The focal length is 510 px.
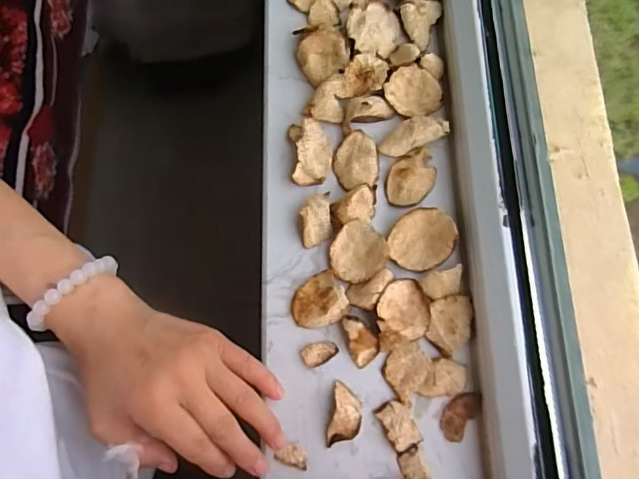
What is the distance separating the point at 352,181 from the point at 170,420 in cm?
21.2

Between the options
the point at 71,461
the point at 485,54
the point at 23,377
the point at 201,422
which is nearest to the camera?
the point at 23,377

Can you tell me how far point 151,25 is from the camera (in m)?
1.087

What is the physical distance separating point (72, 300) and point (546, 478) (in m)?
0.323

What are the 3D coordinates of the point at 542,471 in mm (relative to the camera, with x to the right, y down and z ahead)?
(140, 145, 325)

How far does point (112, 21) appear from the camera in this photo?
103.7 cm

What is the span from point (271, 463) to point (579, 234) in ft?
1.017

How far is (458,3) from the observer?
42.7cm

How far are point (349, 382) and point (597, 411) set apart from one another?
0.194 m

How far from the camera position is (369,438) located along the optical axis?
14.18 inches

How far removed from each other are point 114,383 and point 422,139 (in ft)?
0.928

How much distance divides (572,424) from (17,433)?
0.328 m

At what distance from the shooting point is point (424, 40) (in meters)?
0.439

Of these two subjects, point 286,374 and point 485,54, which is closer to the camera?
point 286,374

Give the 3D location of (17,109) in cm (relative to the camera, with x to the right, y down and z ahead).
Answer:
(-47.0, -20.3, 78.1)

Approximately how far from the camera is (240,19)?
1156mm

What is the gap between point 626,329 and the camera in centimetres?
42.5

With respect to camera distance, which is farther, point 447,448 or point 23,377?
point 447,448

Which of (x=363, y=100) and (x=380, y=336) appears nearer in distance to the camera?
(x=380, y=336)

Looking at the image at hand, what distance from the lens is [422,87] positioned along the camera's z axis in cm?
42.8

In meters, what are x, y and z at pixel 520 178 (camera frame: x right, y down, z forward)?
(0.147, -0.045, 0.372)

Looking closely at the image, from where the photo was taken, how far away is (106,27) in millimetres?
1053

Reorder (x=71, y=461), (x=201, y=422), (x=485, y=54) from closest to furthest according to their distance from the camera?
(x=201, y=422)
(x=71, y=461)
(x=485, y=54)
